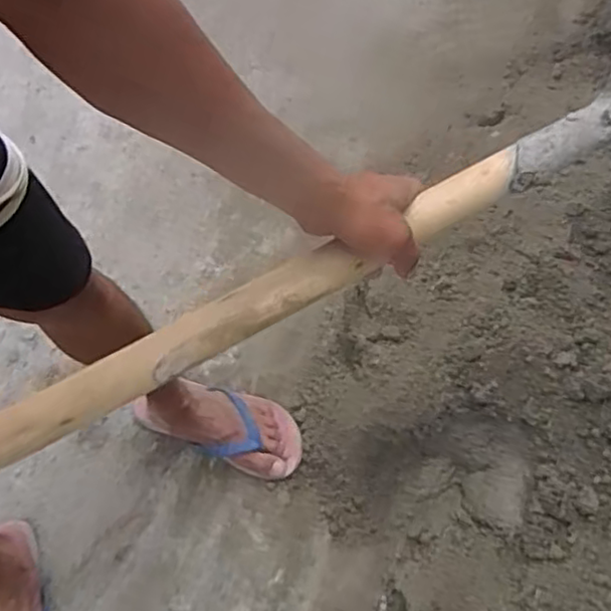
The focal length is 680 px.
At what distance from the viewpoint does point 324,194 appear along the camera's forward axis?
456 mm

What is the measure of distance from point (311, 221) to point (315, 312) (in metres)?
0.69

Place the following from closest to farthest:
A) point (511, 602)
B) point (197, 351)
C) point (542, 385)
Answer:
point (197, 351) → point (511, 602) → point (542, 385)

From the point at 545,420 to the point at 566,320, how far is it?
0.475 feet

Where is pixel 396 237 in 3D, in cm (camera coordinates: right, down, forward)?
(6.7, -5.2, 48.8)

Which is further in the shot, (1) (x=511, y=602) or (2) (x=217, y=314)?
(1) (x=511, y=602)

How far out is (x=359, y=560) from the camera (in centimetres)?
98.0

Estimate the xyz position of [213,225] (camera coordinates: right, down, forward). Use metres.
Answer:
(-0.171, -0.157, 1.273)

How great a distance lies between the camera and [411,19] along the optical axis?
1.54 m

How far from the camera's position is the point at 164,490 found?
1058 millimetres

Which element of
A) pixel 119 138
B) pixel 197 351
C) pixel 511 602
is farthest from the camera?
pixel 119 138

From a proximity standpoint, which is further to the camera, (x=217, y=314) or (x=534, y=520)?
(x=534, y=520)

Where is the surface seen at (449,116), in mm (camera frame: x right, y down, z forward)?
(291, -385, 1311)

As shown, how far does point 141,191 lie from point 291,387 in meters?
0.52

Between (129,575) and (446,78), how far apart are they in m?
1.10

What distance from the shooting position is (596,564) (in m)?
0.84

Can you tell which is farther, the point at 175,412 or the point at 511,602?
the point at 175,412

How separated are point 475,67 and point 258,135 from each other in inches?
45.23

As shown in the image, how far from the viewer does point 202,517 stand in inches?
40.63

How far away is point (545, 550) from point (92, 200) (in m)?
0.98

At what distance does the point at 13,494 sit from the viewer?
1068 mm

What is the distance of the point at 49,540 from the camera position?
103.6cm

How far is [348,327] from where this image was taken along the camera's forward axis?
108.2 centimetres
